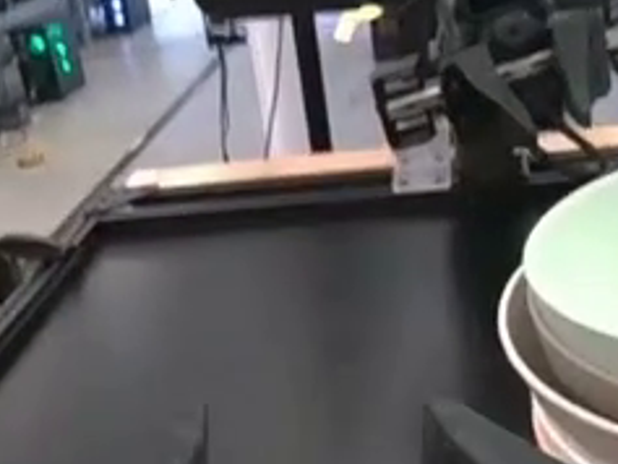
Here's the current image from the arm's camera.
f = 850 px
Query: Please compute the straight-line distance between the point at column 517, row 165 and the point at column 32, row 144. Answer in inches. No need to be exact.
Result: 161in
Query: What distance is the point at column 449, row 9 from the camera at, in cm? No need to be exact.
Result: Its depth is about 56cm.
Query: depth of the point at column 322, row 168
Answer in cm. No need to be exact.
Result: Around 87cm.
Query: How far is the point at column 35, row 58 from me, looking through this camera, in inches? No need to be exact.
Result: 203in from the camera.
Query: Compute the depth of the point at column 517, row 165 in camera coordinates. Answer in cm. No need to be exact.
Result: Approximately 73cm.
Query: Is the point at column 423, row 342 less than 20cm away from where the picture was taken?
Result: nope
